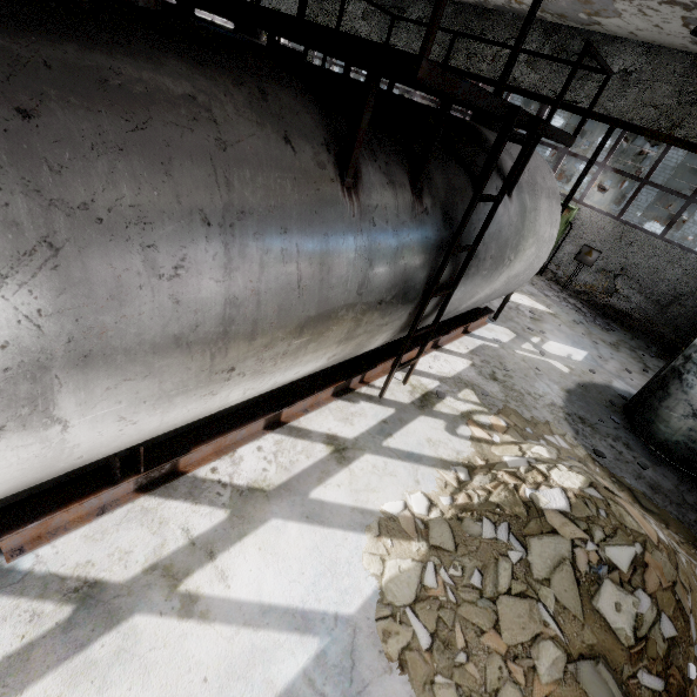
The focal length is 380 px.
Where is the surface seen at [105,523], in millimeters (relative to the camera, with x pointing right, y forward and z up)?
(-2178, 3435, -1569)

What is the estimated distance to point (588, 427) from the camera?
22.6ft

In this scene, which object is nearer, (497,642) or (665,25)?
(497,642)

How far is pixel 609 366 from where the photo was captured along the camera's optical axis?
9.28 meters

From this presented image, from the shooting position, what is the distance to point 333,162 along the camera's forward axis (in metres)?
3.04

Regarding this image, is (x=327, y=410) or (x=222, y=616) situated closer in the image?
(x=222, y=616)

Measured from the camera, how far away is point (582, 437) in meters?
6.57

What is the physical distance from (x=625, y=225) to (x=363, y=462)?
40.5 ft

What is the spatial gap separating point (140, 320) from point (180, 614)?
2.48 meters

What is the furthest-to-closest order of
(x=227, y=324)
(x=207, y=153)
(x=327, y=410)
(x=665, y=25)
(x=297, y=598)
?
(x=665, y=25)
(x=327, y=410)
(x=297, y=598)
(x=227, y=324)
(x=207, y=153)

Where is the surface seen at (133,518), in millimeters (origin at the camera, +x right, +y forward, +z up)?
(-1981, 3531, -1572)

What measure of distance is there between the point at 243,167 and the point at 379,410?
13.0 feet

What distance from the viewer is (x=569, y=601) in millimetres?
3638

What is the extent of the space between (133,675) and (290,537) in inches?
58.9

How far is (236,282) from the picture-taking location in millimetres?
2552

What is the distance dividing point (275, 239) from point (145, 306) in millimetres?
984

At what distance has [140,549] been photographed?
3.36m

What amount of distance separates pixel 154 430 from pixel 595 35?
619 inches

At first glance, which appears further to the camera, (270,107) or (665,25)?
(665,25)

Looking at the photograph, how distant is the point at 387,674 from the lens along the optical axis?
316cm

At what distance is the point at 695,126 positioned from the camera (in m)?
10.2

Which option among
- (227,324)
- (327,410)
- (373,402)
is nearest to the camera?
(227,324)

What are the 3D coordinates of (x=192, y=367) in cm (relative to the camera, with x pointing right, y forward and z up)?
(-107, 261, -13)
